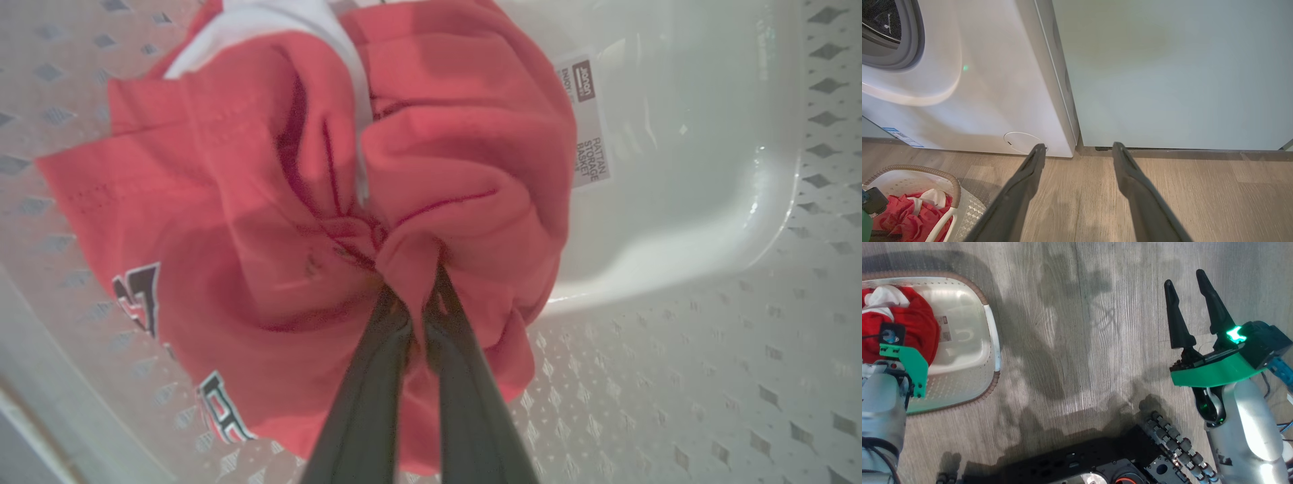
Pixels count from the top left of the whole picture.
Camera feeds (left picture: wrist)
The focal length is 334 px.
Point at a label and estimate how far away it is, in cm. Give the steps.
Location: (589, 127)
Edge pixels: (573, 53), (594, 184)
Apparent size = √((594 − 573)² + (184 − 53)²) = 133 px
Real size ≈ 6.1 cm
Depth = focal length × real size ÷ apparent size = 334 × 6.1 ÷ 133 = 15.3 cm
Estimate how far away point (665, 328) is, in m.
0.165
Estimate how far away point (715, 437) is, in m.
0.122
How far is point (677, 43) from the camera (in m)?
0.136
